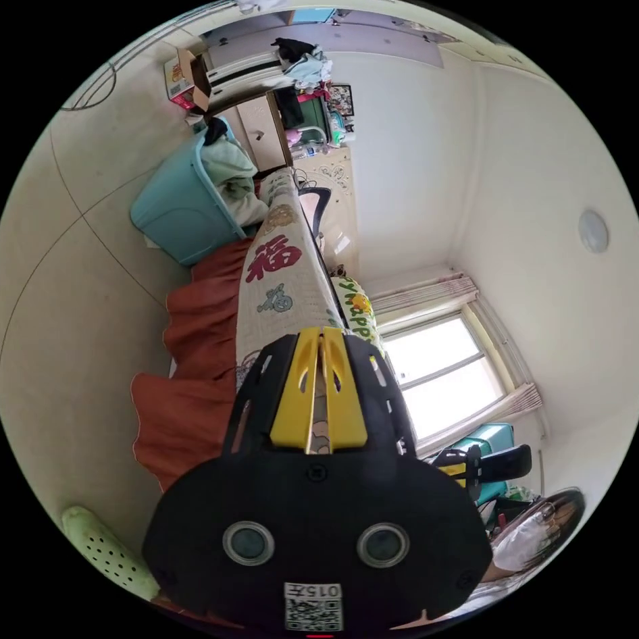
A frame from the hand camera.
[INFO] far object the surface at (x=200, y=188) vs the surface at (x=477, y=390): surface at (x=477, y=390)
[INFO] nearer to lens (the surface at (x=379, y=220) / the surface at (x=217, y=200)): surface at (x=217, y=200)
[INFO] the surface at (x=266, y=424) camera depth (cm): 6
